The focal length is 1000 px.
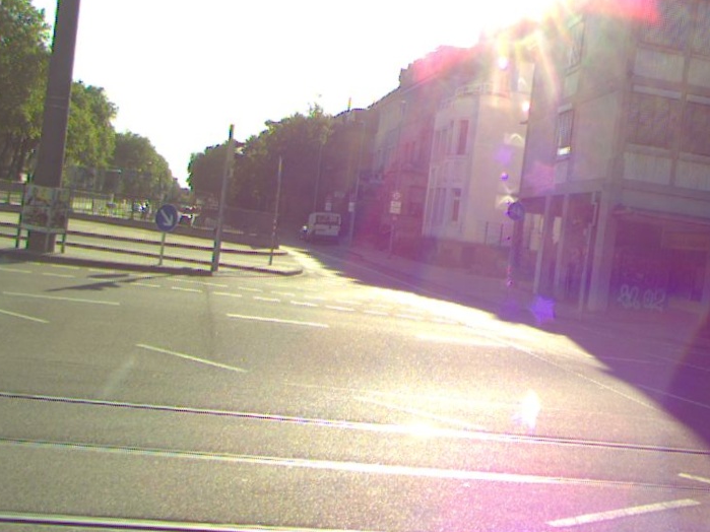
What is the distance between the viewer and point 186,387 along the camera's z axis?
9.21 meters

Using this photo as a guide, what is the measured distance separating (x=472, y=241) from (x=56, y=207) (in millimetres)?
35337

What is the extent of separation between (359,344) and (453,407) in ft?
14.3

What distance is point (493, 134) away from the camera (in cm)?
5391

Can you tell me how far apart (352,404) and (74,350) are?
3027 millimetres

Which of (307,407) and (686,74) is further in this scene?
(686,74)

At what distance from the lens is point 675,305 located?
32661 mm

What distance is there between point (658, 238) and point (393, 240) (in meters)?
31.9

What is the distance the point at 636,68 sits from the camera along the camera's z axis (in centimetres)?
2960

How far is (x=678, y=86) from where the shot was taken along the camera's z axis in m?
29.7

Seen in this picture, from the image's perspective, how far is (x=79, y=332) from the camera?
38.7 feet

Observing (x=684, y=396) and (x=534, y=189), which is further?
(x=534, y=189)

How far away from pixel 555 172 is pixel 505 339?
19.6 m

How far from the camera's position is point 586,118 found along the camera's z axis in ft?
109

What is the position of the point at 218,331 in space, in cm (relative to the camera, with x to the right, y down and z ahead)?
(-170, 82, 1339)

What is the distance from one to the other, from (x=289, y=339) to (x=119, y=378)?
4344 millimetres

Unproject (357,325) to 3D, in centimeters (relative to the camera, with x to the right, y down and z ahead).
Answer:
(9, 93, 1671)

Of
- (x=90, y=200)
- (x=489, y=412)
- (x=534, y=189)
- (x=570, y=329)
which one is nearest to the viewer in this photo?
(x=489, y=412)

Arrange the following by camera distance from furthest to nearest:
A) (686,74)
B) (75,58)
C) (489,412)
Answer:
(686,74) → (75,58) → (489,412)

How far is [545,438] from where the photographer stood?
28.4 ft

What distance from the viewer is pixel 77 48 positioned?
69.7 ft

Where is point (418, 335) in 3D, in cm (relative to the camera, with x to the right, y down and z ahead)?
(107, 109, 1632)
